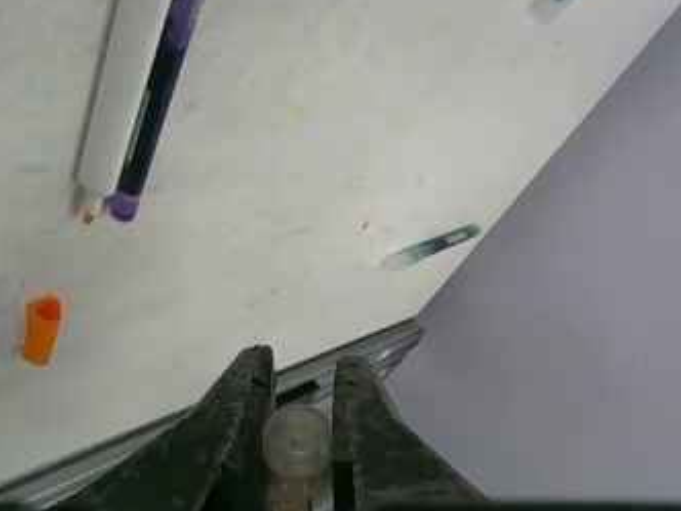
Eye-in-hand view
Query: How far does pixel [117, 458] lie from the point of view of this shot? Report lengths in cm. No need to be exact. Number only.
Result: 47
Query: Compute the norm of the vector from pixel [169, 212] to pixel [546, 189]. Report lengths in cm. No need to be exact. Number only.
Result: 51
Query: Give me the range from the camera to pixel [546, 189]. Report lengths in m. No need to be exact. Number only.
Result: 0.76
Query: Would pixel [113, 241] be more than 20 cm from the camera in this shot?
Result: Yes
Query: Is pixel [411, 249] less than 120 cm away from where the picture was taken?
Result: Yes
